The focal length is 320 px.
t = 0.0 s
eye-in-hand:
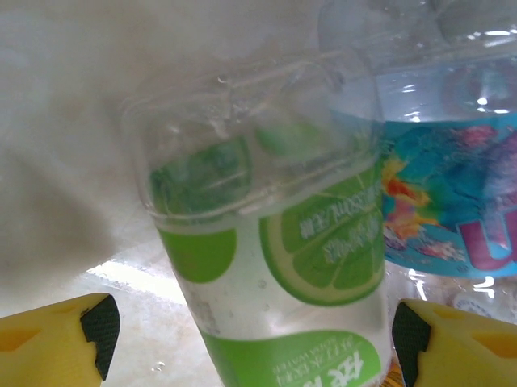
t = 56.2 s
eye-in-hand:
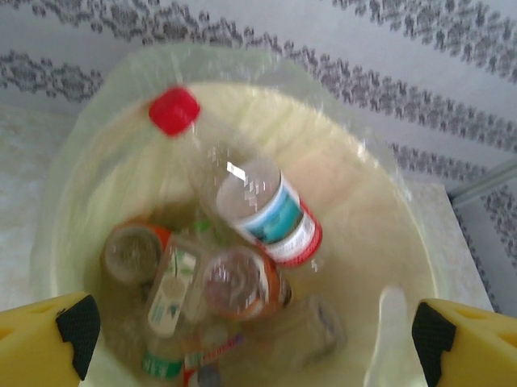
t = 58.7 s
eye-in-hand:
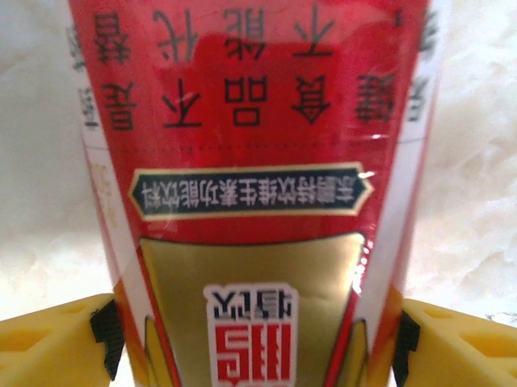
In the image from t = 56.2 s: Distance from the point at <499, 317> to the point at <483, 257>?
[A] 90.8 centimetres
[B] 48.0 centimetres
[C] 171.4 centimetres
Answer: [A]
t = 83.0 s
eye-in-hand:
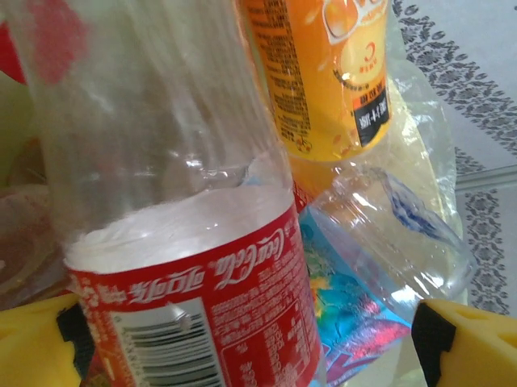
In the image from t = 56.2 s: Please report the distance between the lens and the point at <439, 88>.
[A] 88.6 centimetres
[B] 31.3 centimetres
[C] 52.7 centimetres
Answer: [C]
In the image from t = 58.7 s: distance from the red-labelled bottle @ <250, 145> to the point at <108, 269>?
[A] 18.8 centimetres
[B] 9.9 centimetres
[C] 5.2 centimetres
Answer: [B]
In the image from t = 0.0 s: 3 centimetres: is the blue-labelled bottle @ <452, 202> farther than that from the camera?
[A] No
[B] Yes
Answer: [B]
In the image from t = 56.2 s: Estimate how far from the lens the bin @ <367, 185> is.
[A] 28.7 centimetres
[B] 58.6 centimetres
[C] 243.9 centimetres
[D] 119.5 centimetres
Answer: [A]
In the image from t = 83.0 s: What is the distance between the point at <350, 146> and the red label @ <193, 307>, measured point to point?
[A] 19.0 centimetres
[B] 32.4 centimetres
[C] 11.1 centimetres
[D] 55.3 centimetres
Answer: [C]
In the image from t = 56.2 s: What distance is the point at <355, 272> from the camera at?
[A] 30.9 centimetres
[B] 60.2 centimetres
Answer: [A]
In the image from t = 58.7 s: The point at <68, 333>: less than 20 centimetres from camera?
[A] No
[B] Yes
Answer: [B]
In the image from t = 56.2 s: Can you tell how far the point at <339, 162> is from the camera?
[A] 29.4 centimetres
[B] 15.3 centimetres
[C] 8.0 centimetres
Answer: [A]
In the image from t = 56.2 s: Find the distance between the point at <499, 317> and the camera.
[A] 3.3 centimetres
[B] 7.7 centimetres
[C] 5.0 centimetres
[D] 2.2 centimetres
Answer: [B]
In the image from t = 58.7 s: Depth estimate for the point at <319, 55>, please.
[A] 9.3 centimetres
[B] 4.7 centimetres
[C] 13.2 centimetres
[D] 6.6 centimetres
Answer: [B]
